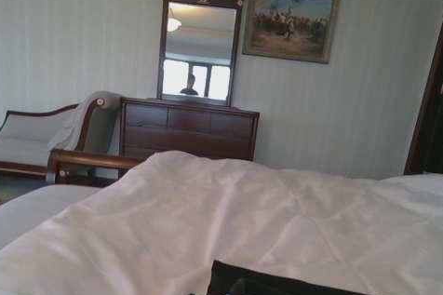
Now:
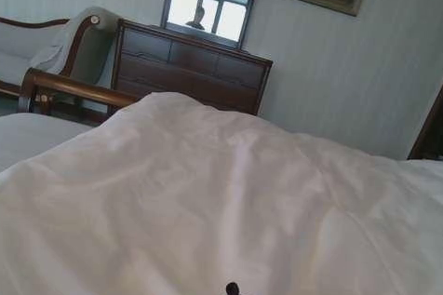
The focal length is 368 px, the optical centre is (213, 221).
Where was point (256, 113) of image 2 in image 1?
[251, 158]
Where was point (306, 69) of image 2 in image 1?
[292, 114]
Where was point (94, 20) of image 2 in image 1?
[100, 101]
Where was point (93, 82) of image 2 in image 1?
[104, 152]
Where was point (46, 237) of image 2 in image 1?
[97, 239]
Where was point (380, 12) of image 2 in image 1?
[349, 56]
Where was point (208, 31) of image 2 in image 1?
[201, 94]
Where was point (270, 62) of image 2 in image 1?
[257, 113]
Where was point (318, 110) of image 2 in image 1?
[310, 148]
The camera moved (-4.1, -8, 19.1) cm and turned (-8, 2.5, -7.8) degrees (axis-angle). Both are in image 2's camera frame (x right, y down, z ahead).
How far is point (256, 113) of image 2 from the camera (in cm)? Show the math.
Same point in image 1: (251, 158)
Lens distortion: small
With the camera's turn undone = (251, 158) rotated by (8, -2.5, 7.8) degrees = (248, 109)
Shift in x = 248 - 256 = -8 px, too small to triangulate
Estimated depth ~ 290.2 cm
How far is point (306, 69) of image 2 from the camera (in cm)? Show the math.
Same point in image 1: (292, 114)
Lens distortion: small
With the camera's turn undone = (292, 114) rotated by (8, -2.5, 7.8) degrees = (297, 68)
Shift in x = 297 - 306 = -9 px, too small to triangulate
Estimated depth ~ 320.7 cm
